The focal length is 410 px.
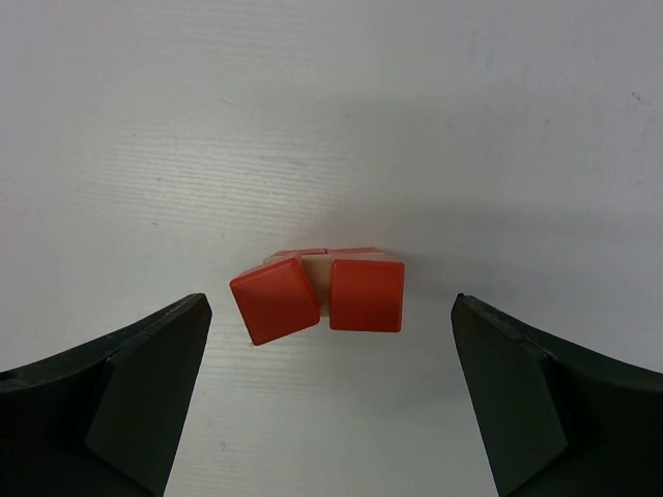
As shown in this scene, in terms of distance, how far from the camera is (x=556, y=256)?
23.6cm

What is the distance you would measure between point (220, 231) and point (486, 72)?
176mm

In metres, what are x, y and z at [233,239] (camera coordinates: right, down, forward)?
(-0.054, -0.004, 0.236)

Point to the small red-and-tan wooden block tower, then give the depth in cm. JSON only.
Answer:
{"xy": [316, 293], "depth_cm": 16.9}

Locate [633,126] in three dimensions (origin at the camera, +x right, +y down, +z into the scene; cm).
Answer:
(17.4, -6.8, 23.0)

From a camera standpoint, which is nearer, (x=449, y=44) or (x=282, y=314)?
(x=282, y=314)

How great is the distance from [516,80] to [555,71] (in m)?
0.023

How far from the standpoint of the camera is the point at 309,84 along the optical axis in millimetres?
229

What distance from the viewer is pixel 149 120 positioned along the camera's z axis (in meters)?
0.231

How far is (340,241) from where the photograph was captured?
0.774 feet

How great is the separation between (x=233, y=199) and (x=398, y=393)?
5.92 inches

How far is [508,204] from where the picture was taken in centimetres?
23.4

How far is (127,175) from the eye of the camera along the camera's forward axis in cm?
23.3

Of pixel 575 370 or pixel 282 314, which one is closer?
pixel 575 370

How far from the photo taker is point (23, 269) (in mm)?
238

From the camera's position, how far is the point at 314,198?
0.768 feet

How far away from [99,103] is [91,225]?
0.070 metres

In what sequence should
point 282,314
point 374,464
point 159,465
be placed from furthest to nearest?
point 374,464 > point 282,314 > point 159,465
